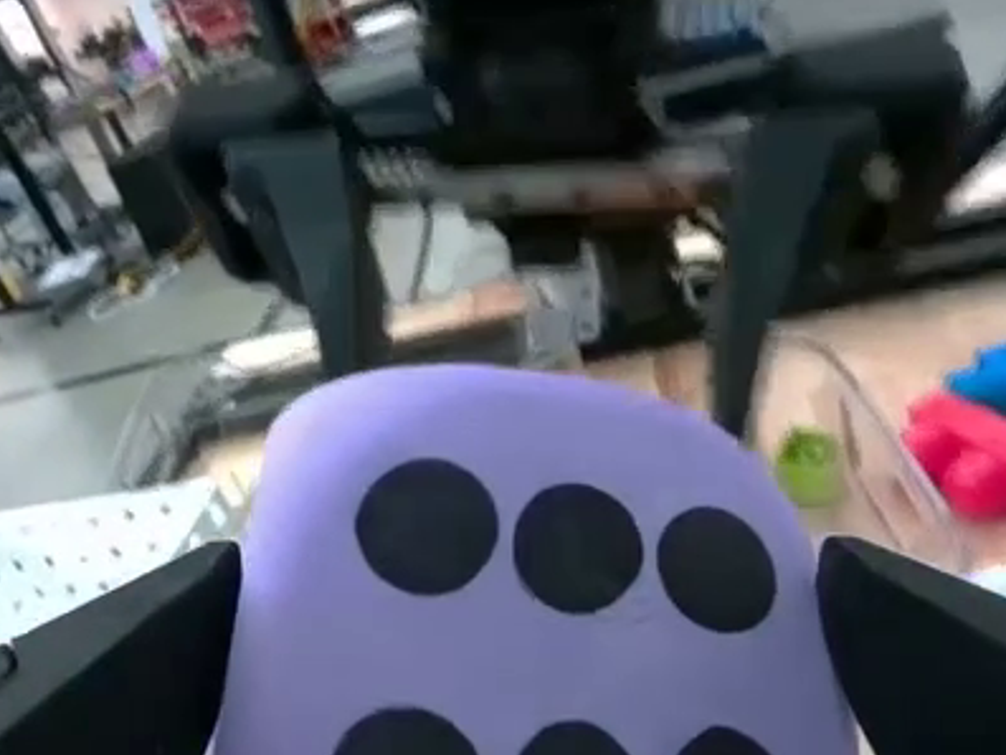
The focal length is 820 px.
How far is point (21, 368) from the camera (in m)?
3.493
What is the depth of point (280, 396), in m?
0.651
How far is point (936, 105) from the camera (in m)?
0.178
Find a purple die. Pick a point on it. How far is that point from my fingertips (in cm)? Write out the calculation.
Where the fingertips would meet: at (536, 572), depth ≈ 11.0 cm
Purple die: at (535, 697), depth ≈ 9.6 cm
Forward = object depth - fingertip depth = 9.6 - 11.0 = -1.4 cm
Right of the fingertips ≈ -0.1 cm
Down from the fingertips ≈ 1.2 cm
Distance = √(forward² + right² + down²) = √((-1.4)² + (-0.1)² + 1.2²) = 1.8 cm
